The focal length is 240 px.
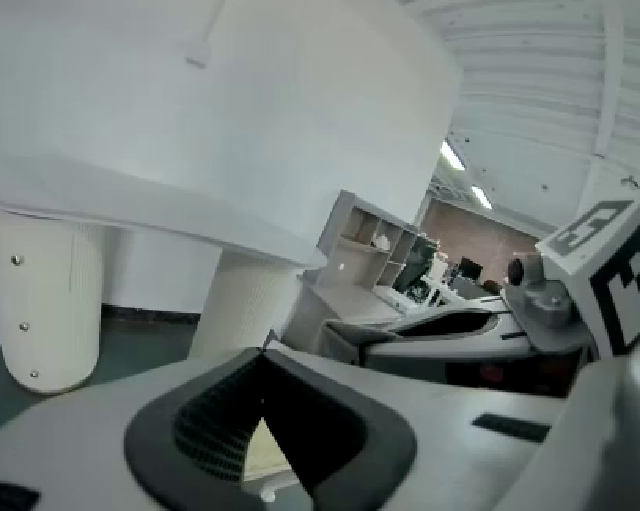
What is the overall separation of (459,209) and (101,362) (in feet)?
21.91

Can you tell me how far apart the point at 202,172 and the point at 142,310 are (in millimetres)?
801

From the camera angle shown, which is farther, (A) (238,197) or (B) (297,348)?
(B) (297,348)

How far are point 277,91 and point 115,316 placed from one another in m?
1.42

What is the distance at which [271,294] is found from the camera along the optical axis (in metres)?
0.79

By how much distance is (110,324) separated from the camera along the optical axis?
35.13 inches

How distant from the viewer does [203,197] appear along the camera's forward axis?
94.7 cm

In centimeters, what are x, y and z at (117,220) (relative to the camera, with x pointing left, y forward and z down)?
(42.7, 38.4, -6.9)

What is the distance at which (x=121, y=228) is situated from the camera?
797 millimetres

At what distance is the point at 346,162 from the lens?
1.40 metres

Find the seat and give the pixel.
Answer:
(268, 448)

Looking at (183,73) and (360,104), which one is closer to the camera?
(183,73)

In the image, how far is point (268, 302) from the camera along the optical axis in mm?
799

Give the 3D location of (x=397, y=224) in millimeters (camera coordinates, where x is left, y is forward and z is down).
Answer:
(-575, 1779, -226)

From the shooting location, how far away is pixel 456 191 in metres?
5.28

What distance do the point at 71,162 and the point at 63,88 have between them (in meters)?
0.30

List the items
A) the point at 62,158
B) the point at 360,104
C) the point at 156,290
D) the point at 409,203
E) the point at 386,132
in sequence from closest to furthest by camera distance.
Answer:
the point at 62,158, the point at 156,290, the point at 360,104, the point at 386,132, the point at 409,203

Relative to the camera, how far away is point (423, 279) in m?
3.67
